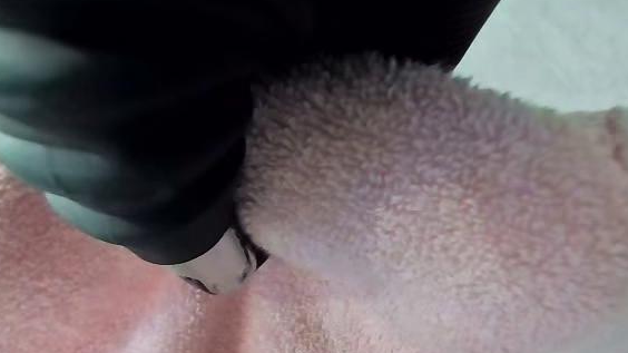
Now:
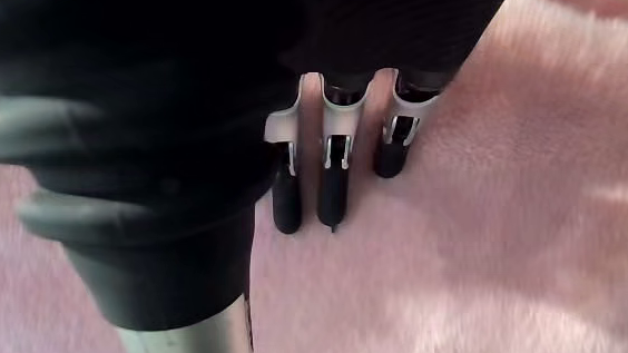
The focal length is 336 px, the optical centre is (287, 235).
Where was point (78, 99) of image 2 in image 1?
on the gripper
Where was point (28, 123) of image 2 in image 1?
moved
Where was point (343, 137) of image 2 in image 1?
moved
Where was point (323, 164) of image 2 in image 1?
moved
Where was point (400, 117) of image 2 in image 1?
moved
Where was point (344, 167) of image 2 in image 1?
moved
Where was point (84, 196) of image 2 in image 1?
on the gripper
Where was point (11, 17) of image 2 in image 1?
on the gripper
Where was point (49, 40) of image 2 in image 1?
on the gripper
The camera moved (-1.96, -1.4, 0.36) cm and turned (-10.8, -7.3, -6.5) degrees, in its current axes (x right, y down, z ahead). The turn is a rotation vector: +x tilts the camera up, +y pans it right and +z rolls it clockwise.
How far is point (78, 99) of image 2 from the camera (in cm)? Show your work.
Match in image 1: it moves with the camera, so can't triangulate
Depth by eye: about 4.2 cm
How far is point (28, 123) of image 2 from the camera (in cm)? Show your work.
Match in image 1: it moved, so can't triangulate
Depth by eye: about 4.3 cm
